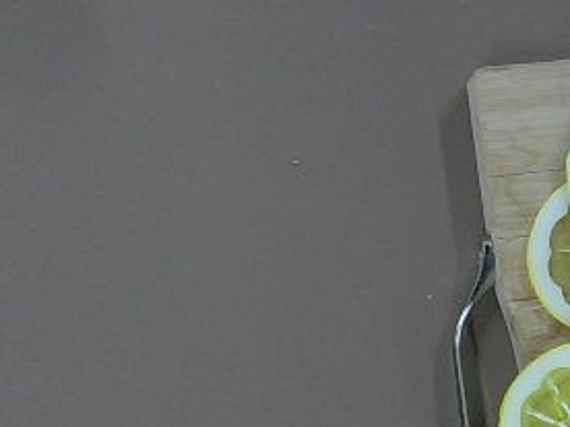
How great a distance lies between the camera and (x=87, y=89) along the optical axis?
1.202 ft

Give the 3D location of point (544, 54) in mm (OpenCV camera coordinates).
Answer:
(99, -61, 359)

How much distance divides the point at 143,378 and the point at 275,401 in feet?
0.156

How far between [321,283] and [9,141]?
0.126 meters

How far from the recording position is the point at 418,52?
362 millimetres

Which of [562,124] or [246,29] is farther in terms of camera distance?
[246,29]

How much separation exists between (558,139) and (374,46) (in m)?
0.078

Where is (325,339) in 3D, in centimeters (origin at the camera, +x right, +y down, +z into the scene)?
(1.5, 4.5, 34.7)

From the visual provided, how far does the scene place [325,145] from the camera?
0.358 metres

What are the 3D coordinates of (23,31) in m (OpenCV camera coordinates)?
(-0.097, -0.068, 0.371)

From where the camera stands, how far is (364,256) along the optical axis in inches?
13.80

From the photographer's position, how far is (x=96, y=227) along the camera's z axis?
0.358 meters

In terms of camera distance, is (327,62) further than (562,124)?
Yes

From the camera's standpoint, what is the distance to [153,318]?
35.2 centimetres

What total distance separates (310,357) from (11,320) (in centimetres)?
10.7

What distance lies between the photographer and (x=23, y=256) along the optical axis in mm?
358

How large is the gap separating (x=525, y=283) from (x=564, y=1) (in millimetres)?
113

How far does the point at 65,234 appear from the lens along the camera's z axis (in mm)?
358

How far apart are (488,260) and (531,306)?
2.3cm

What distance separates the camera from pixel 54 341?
353 millimetres

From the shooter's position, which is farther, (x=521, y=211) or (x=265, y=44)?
(x=265, y=44)
